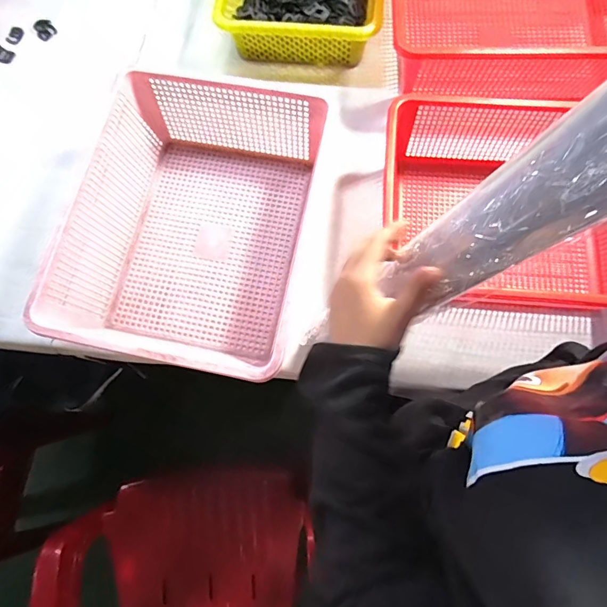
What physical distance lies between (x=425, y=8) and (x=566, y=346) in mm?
621

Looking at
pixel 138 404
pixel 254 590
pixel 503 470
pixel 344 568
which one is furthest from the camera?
pixel 138 404

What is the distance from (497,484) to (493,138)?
0.540 metres

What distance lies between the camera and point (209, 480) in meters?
0.891

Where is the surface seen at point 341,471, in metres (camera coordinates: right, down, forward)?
(0.028, 0.126, 0.318)

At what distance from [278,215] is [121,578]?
766 mm

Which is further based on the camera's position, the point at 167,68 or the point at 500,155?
the point at 167,68

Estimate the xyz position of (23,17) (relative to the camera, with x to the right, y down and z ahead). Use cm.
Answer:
(-49.5, -50.5, 74.8)

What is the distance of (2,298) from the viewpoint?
0.625 metres

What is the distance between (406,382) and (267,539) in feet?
1.672

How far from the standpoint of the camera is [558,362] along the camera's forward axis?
496 millimetres

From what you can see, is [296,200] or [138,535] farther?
[138,535]

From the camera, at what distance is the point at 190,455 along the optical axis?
4.309 feet

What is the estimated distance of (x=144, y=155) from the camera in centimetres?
63.9

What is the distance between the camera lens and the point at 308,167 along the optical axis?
0.663m

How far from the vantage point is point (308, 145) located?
0.631 metres

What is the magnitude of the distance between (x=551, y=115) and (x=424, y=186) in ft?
0.595

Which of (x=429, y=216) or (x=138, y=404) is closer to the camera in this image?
(x=429, y=216)

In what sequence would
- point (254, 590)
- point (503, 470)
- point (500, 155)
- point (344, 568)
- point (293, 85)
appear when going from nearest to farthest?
point (503, 470) < point (344, 568) < point (500, 155) < point (293, 85) < point (254, 590)

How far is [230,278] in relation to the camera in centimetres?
61.7

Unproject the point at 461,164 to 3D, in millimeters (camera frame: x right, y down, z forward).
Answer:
(244, -213, 652)

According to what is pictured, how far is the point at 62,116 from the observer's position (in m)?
0.702

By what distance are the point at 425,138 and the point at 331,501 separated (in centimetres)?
52.4
